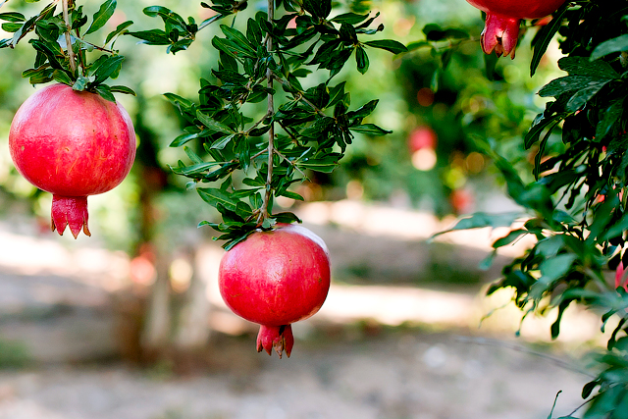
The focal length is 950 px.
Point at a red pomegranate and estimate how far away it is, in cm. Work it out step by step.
Location: (72, 149)
Opposite edges: (61, 84), (85, 234)
Size in the image = sqrt((85 - 61)**2 + (234 - 84)**2) = 152 px
True size ~ 11.0 cm
Distance from the camera = focal length * true size / size in the image = 950 * 11.0 / 152 = 68.8 cm
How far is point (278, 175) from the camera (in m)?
0.748
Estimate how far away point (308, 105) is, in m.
0.774
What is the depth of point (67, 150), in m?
0.684
